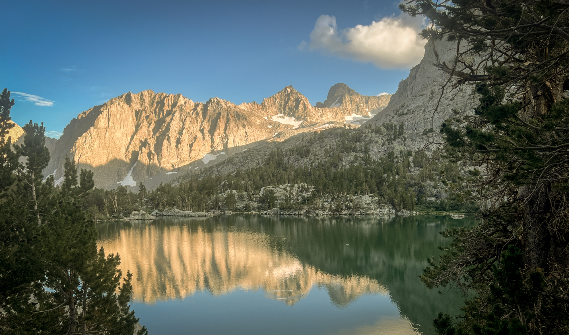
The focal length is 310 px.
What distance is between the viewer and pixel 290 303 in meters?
29.0

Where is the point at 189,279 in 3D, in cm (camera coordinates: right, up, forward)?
(-1157, -1359, 3697)

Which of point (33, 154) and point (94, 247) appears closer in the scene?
point (94, 247)

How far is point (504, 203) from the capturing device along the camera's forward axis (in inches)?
416

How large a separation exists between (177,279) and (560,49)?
39061mm

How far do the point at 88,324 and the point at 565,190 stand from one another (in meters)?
18.3

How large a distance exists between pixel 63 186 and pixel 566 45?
31.8 meters

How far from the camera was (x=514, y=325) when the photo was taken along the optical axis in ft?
18.6

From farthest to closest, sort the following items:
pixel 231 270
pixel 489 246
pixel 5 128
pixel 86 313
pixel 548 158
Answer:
pixel 231 270, pixel 5 128, pixel 86 313, pixel 489 246, pixel 548 158

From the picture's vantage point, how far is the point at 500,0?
26.2 feet

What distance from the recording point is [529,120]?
25.9ft

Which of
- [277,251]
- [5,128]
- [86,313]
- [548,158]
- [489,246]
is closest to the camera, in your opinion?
[548,158]

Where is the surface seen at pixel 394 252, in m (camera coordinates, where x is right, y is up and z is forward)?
(17.98, -13.90, 50.00)

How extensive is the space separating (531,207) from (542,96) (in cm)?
326

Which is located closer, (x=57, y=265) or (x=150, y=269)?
(x=57, y=265)

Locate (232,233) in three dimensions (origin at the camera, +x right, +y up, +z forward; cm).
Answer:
(-1211, -1549, 7156)

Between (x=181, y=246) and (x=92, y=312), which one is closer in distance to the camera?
(x=92, y=312)

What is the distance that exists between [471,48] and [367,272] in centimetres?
3443

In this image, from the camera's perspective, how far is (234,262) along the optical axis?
4500 cm

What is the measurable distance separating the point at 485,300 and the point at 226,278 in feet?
104

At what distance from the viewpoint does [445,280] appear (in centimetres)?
1214

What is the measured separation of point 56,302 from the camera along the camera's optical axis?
523 inches

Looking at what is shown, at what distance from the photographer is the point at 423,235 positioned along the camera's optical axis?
6569 cm
